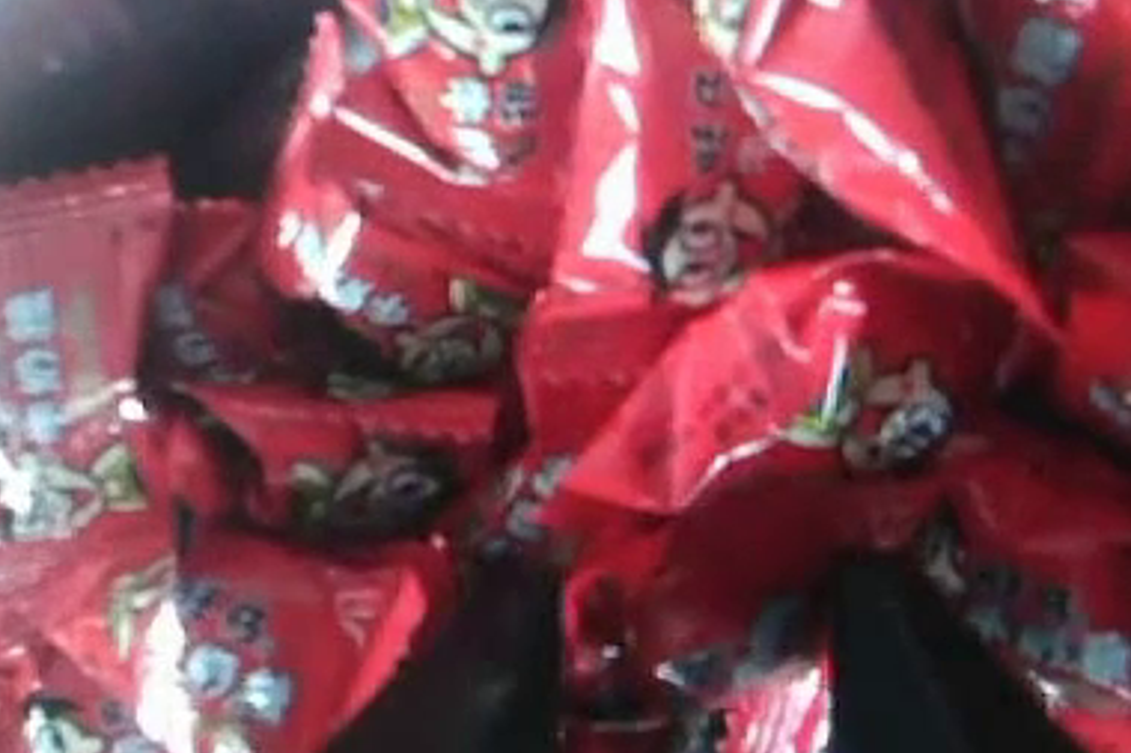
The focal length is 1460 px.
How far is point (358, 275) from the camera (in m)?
0.14
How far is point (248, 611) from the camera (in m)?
0.13
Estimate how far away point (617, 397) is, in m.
0.13
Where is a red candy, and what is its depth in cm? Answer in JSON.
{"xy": [4, 296], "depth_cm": 14.0}
